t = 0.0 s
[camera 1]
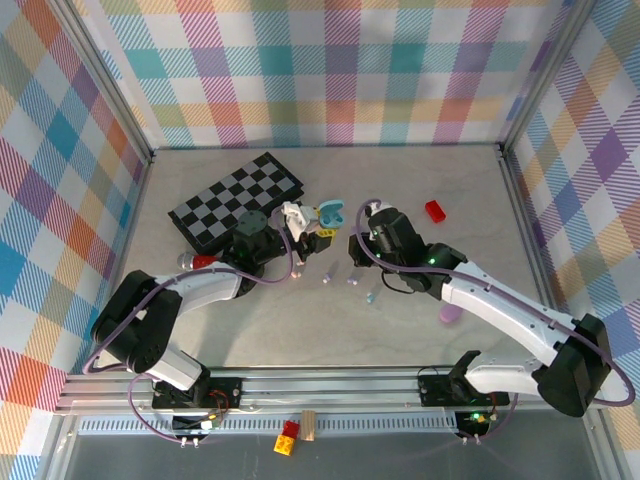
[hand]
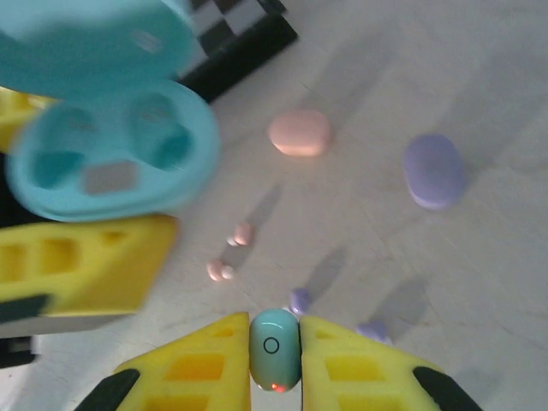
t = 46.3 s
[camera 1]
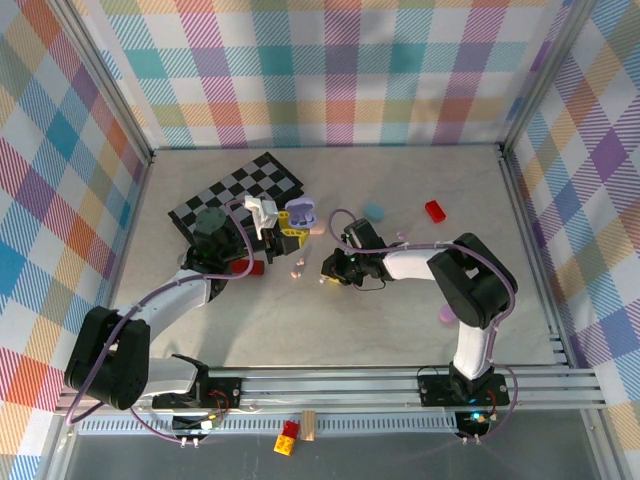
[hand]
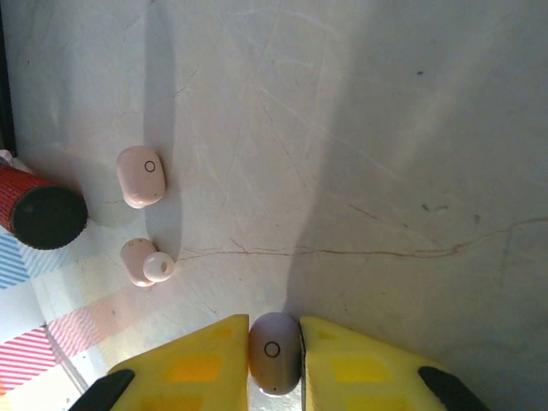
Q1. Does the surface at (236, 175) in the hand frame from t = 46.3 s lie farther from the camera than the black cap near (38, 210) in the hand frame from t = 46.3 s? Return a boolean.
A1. False

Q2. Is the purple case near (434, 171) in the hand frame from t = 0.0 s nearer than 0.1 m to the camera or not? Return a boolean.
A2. False

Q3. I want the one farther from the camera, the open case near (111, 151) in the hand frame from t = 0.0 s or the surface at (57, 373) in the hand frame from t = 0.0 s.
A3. surface at (57, 373) in the hand frame from t = 0.0 s

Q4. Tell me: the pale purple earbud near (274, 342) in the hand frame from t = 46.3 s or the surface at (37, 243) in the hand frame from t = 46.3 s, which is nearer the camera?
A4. pale purple earbud near (274, 342) in the hand frame from t = 46.3 s

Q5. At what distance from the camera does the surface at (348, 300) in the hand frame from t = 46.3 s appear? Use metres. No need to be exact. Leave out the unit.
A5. 0.08

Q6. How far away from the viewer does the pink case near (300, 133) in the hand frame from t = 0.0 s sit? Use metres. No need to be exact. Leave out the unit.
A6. 0.32

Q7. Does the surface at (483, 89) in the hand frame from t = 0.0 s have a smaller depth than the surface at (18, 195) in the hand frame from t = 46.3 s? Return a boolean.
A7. False

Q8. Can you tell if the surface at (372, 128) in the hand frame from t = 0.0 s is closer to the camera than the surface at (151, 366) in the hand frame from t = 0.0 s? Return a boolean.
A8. False

